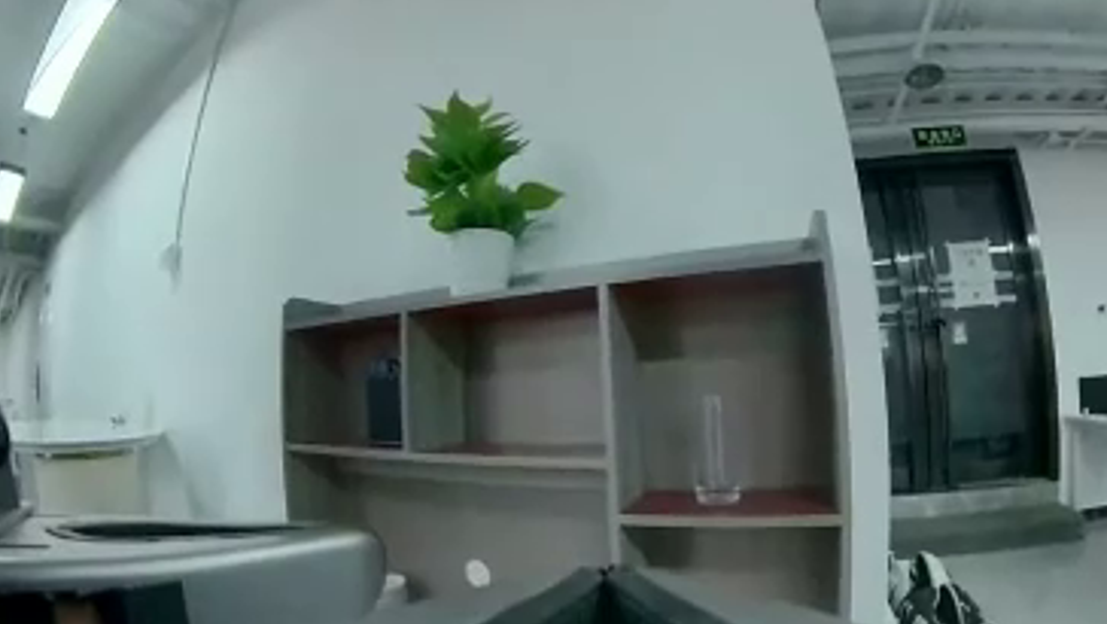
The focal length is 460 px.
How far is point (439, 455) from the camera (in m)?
0.584
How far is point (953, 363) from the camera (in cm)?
276.4
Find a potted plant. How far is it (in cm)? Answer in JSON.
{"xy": [454, 162], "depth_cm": 55.3}
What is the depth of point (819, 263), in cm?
45.9
